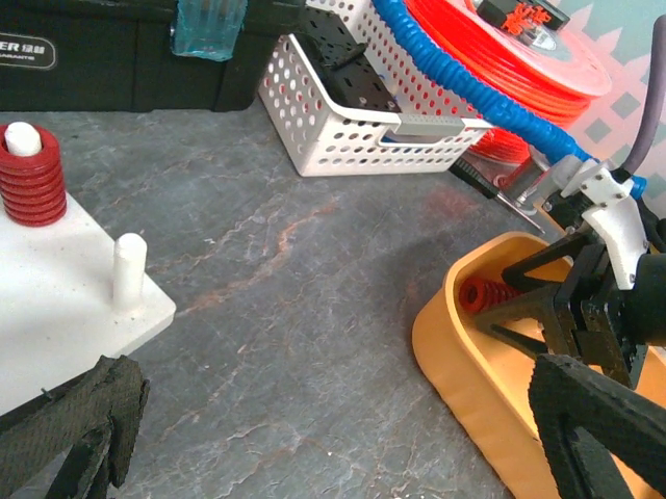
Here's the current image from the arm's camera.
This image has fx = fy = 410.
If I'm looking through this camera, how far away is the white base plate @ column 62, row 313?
0.211m.
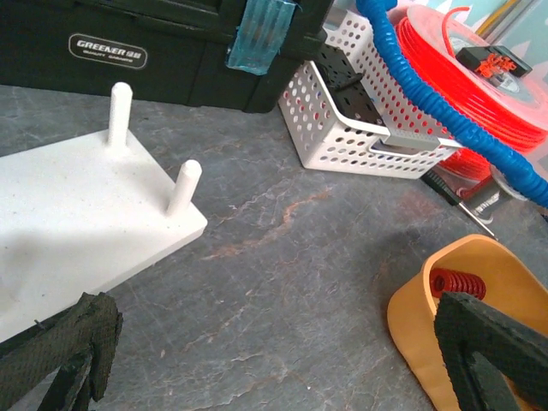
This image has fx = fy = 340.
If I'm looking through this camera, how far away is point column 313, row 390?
0.239m.
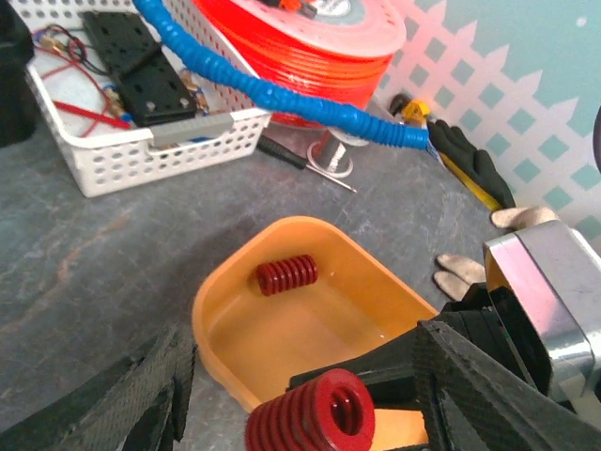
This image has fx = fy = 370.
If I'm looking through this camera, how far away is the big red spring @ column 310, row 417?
0.133m.
